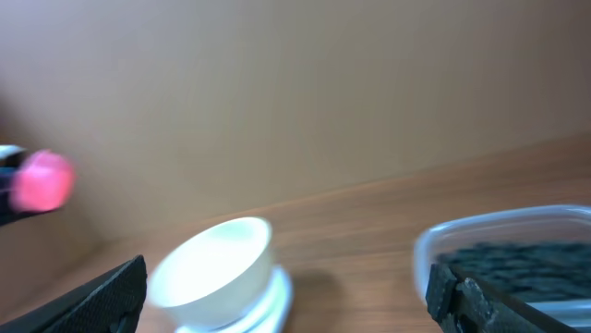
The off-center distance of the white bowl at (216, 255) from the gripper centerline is 0.118 meters left.
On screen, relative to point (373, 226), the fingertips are lower.
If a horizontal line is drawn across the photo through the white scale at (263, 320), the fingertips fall above it.
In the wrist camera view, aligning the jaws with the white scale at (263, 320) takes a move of 0.035 meters left and 0.241 meters down.
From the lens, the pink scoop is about 0.348 meters away.
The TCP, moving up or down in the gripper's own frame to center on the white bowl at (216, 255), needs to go 0.244 meters down.
